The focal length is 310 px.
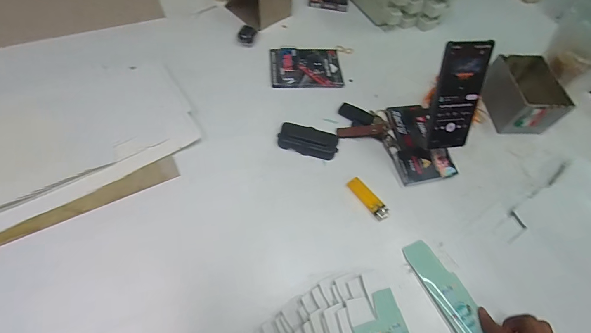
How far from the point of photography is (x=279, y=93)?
0.62 metres

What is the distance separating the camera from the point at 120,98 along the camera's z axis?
0.56m

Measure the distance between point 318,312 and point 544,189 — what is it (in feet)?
1.49

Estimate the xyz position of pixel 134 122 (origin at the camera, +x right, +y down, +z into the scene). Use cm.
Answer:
(-28.1, -7.6, 53.4)

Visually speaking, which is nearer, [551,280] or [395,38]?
[551,280]

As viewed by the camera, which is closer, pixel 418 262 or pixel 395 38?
pixel 418 262

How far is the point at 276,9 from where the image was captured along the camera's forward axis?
72.6 centimetres

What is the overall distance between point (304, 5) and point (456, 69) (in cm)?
47.8

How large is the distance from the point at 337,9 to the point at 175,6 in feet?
1.33

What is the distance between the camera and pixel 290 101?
0.61 meters

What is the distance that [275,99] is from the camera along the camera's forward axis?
61.6cm

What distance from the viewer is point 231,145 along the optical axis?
0.55 meters

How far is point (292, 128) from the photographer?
1.845 ft

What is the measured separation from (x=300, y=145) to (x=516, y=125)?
0.42 meters

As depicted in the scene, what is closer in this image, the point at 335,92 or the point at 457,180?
the point at 457,180

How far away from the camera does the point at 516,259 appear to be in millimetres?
474

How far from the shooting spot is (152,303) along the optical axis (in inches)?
16.12

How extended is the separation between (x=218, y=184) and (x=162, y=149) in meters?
0.12

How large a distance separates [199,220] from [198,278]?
0.09 meters

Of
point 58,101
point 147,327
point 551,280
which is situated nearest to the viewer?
point 147,327

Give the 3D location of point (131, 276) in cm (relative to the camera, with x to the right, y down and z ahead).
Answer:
(-22.5, 15.1, 42.1)

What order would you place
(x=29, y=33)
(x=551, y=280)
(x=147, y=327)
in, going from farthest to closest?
(x=29, y=33)
(x=551, y=280)
(x=147, y=327)

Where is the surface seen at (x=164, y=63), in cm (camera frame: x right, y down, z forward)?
(-26.6, -20.9, 62.5)
